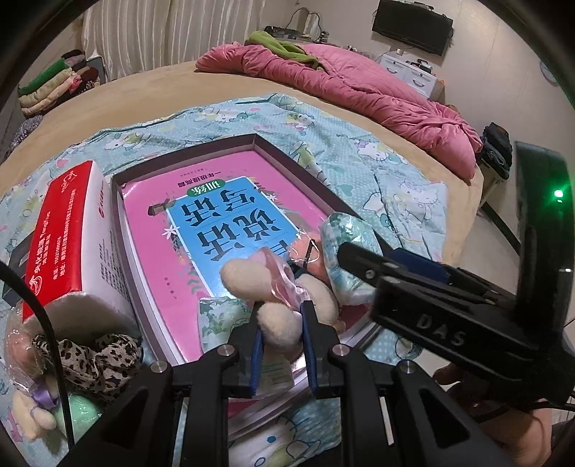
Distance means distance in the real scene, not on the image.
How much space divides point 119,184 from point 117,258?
0.126 m

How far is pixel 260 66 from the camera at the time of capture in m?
0.666

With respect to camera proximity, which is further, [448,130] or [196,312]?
[448,130]

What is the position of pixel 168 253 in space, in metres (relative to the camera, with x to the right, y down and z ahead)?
(-0.114, 0.002, 0.194)

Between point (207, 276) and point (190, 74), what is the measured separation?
1.078 m

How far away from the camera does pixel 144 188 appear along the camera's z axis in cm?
23.3

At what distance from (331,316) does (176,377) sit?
4.49 inches

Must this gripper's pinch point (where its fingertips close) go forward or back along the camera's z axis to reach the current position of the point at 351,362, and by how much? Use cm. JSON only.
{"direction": "back", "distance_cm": 6.1}

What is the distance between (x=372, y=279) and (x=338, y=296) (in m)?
0.044

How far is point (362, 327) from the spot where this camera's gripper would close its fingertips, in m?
0.094

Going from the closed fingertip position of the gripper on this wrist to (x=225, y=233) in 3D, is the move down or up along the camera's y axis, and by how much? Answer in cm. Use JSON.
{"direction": "up", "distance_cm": 5.3}

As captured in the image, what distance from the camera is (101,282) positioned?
0.351 feet

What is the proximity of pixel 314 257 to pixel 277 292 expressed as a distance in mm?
93

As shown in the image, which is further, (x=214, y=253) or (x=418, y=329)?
(x=214, y=253)

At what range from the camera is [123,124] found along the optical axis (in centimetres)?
36.5

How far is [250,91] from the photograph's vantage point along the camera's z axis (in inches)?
22.52

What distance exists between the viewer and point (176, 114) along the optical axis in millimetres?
399

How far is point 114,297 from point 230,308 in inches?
3.42

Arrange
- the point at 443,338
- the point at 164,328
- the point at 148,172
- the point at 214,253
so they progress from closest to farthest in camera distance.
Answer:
the point at 443,338 → the point at 164,328 → the point at 214,253 → the point at 148,172

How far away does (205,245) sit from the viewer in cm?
20.7

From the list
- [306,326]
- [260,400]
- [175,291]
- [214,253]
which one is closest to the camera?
[306,326]

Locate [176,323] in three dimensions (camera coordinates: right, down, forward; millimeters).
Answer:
(-89, 59, 158)

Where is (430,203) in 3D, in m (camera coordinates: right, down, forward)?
(0.240, -0.080, 0.302)

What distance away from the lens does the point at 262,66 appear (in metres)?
0.665

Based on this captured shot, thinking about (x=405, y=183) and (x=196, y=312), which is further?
(x=405, y=183)

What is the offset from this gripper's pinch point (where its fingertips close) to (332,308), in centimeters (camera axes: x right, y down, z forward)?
(3.4, 0.7, 2.4)

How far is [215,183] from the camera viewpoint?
0.869 ft
